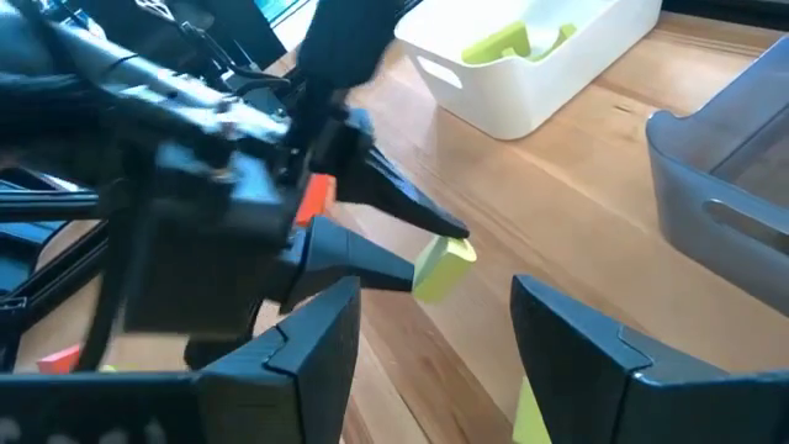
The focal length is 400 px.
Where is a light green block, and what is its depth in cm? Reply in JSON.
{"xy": [445, 259], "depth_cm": 18.6}
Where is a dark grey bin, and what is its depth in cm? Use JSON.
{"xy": [719, 149], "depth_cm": 23.9}
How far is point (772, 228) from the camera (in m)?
0.15
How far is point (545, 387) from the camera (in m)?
0.09
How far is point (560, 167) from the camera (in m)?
0.30
